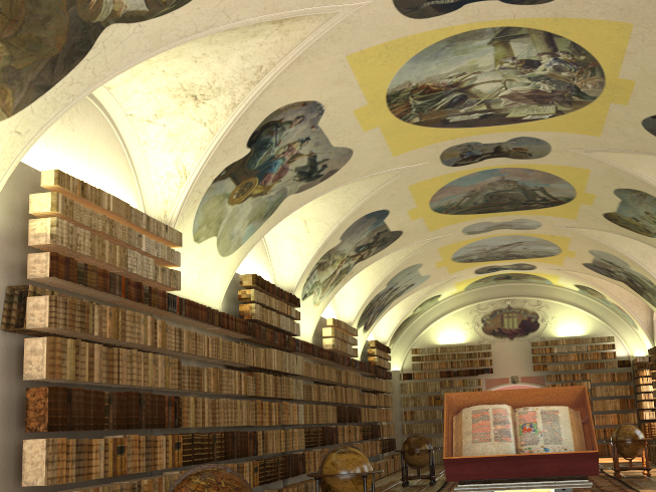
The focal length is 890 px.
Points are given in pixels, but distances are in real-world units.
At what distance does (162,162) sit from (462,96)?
5.59 m

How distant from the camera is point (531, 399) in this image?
7685mm

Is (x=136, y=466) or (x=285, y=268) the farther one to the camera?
(x=285, y=268)

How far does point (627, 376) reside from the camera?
3579 centimetres

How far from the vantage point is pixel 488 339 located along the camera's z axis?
125 ft

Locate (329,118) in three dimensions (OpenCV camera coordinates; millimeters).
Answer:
(22, -2198, 15414)

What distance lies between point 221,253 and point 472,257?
16.6 m

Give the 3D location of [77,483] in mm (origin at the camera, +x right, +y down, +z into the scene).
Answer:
(-3193, 3040, 11580)

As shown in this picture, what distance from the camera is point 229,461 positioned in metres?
17.5

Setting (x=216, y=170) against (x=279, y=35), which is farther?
(x=216, y=170)

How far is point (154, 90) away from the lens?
13078 millimetres

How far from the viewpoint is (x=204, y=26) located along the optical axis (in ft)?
36.3

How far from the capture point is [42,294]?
10518 mm

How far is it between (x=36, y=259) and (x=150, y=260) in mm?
2701

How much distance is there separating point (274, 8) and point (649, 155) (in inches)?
382

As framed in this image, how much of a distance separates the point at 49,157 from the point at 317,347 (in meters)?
12.7

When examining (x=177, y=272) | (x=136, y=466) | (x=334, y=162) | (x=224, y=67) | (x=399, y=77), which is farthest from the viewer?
(x=334, y=162)

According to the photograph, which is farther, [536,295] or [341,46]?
[536,295]

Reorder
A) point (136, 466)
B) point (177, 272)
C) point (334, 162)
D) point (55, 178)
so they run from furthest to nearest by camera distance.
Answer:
1. point (334, 162)
2. point (177, 272)
3. point (136, 466)
4. point (55, 178)

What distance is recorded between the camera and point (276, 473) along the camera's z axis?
1834 cm

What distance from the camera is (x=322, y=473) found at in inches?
573

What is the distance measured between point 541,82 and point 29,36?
30.2 feet

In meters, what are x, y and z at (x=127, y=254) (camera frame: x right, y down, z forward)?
(-2.67, 0.11, 12.03)
